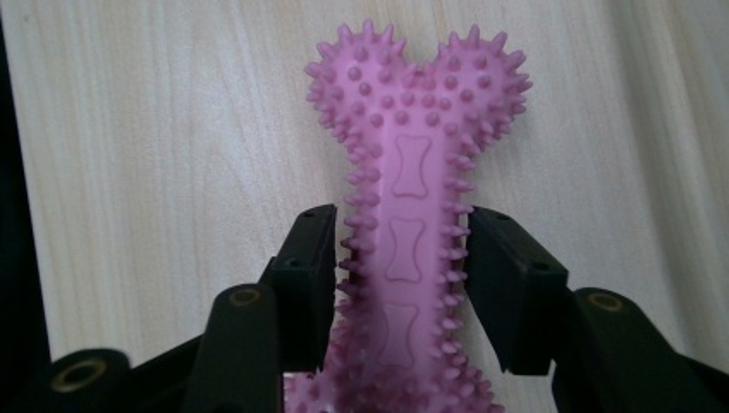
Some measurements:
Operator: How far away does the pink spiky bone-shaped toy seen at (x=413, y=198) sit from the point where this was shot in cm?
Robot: 7.8 cm.
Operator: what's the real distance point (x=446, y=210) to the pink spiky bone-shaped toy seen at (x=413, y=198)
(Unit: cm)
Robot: 0.7 cm.
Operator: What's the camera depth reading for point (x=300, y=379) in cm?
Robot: 8.0 cm.
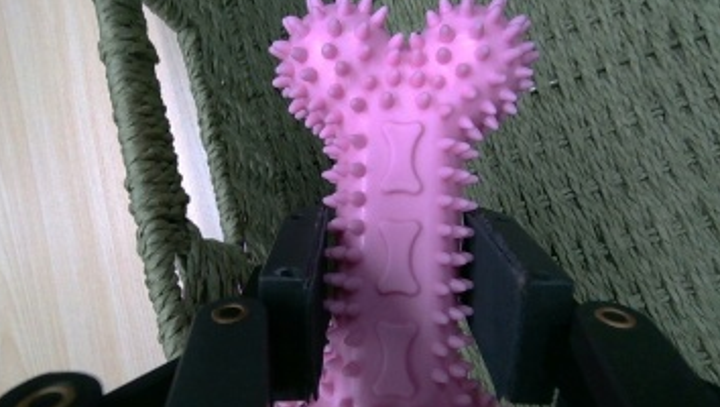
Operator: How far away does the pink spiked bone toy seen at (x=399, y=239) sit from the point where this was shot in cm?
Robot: 7.8 cm.
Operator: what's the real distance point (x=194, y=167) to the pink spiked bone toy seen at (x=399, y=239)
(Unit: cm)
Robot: 18.4 cm.
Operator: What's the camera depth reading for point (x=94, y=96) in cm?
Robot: 24.9 cm.
